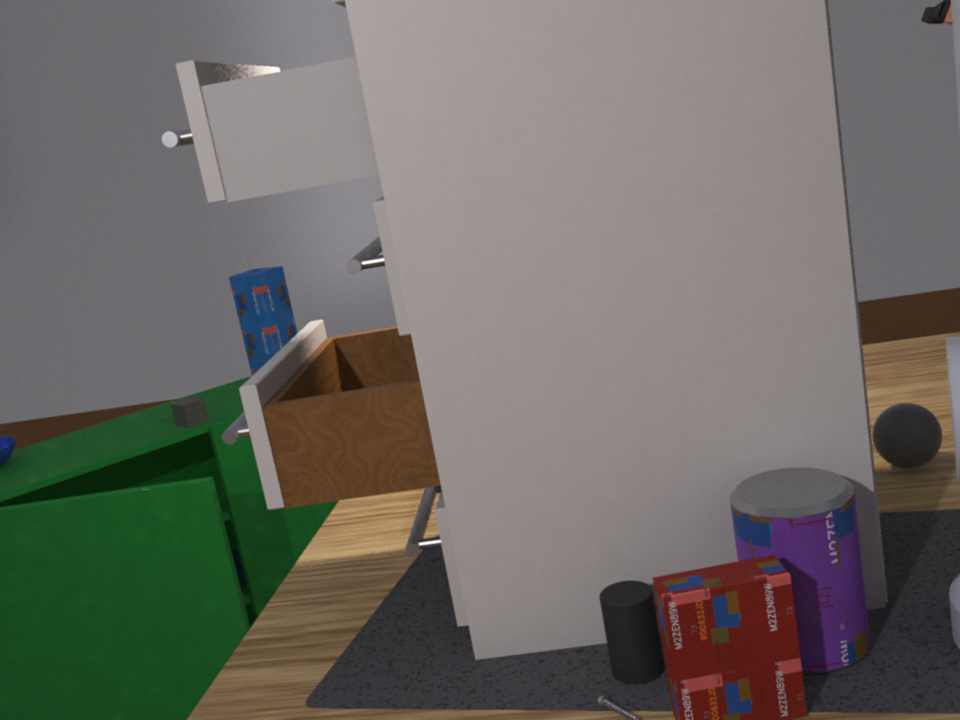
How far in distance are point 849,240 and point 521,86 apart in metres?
0.225

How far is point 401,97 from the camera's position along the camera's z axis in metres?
0.660

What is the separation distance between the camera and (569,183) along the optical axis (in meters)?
0.665

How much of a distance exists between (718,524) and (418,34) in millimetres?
368

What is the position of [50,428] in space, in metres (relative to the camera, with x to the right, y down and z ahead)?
(-2.220, 0.354, 5.566)

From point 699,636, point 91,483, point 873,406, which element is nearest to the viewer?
point 699,636

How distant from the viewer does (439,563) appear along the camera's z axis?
0.920 meters

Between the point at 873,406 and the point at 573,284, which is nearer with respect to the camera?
the point at 573,284

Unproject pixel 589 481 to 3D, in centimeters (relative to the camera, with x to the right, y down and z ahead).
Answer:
(7.2, 8.0, 71.1)

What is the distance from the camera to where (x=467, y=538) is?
0.727m

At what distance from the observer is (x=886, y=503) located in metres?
0.877

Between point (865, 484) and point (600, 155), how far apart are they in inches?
10.79

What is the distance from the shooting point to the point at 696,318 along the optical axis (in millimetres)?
680

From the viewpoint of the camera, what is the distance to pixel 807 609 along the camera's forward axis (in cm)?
64.2

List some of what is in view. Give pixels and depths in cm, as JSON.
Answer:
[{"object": "cylinder", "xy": [632, 632], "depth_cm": 67.2}, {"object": "ball", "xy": [907, 435], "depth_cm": 91.0}]

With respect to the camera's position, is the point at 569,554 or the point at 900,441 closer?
the point at 569,554

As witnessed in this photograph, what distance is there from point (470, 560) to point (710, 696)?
191 millimetres

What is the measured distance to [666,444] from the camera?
0.702 metres
